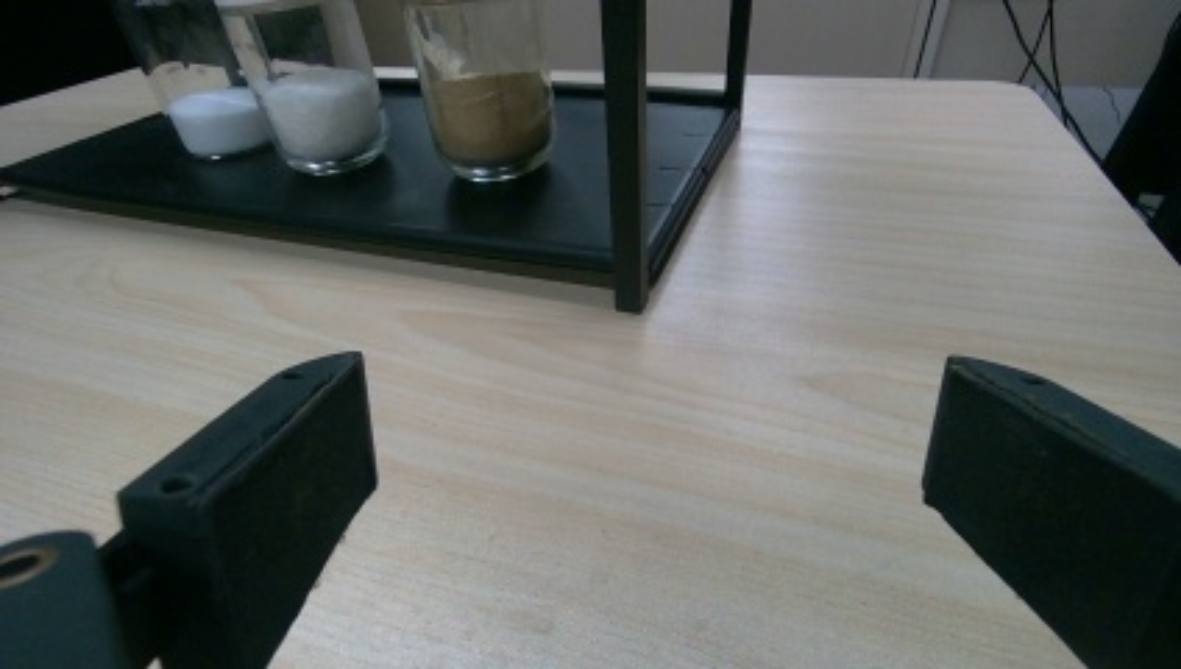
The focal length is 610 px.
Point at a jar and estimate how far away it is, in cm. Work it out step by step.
Location: (477, 37)
Opposite edges: (424, 94), (545, 77)
Size in pixels = sqrt((545 - 424)^2 + (94 - 77)^2) = 122 px
Physical size ≈ 5.4 cm
Depth = focal length * physical size / size in pixels = 610 * 5.4 / 122 = 27.0 cm
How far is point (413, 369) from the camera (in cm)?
20.2
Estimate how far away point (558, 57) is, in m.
1.69
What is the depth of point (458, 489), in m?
0.16
